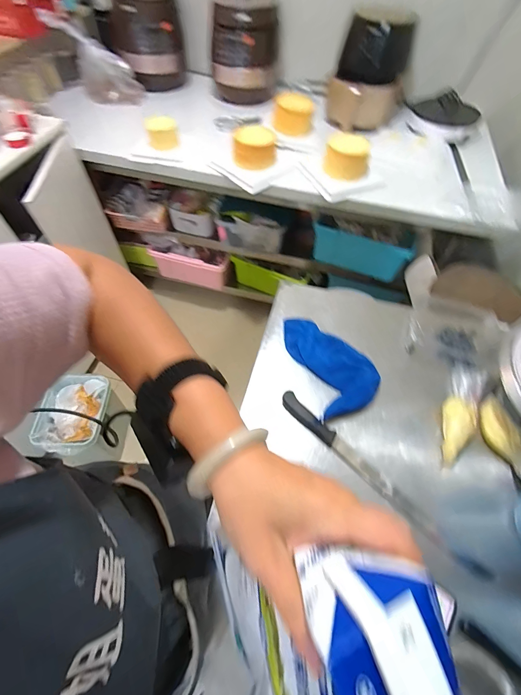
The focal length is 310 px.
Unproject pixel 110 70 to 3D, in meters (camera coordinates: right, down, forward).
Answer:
(-0.658, -1.216, 1.380)

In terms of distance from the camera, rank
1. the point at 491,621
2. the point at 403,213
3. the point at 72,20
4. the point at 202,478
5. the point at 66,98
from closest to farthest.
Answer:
1. the point at 202,478
2. the point at 491,621
3. the point at 403,213
4. the point at 72,20
5. the point at 66,98

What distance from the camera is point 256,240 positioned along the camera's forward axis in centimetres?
130.6

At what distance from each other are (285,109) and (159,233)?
73.0 centimetres

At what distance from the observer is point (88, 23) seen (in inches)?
57.78

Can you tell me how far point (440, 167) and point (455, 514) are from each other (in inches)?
43.84

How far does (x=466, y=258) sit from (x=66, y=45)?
1.813 m

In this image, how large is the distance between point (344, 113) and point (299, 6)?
0.548 m

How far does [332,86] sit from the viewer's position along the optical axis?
3.807ft

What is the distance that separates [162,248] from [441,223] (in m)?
1.194

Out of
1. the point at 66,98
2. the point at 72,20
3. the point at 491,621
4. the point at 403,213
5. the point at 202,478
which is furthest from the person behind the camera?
the point at 66,98

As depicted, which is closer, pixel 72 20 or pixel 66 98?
pixel 72 20

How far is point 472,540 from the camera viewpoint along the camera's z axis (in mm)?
622

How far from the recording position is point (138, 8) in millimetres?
1306

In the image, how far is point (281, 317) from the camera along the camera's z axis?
2.398 feet

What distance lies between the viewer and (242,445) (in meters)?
0.199

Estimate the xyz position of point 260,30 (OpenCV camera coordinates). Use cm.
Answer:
(0.1, -122.6, 121.5)

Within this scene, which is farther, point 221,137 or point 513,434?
point 221,137

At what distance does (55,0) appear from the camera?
3.901 ft

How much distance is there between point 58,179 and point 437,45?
1.630 m

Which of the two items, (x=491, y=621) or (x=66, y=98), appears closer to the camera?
(x=491, y=621)

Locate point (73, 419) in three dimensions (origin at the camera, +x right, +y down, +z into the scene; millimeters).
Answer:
(-668, 258, 1125)

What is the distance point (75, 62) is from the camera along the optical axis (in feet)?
4.683
